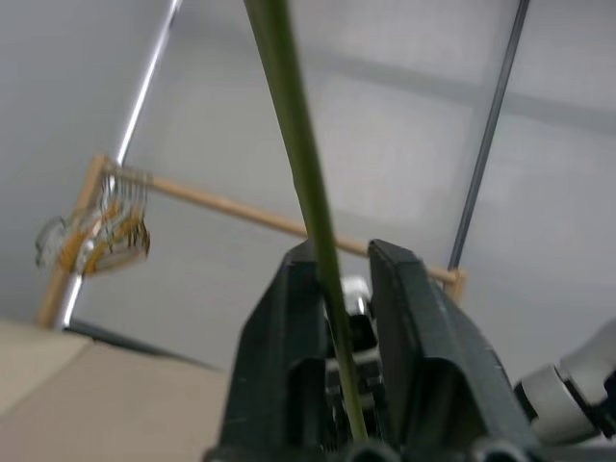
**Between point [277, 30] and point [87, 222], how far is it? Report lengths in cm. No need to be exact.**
about 71 centimetres

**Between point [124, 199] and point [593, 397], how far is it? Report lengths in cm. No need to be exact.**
about 75 centimetres

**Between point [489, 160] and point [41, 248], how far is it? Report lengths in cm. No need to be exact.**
about 133 centimetres

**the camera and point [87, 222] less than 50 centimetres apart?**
no

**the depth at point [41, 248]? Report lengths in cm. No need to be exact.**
about 57 centimetres

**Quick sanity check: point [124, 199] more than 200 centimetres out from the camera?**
no

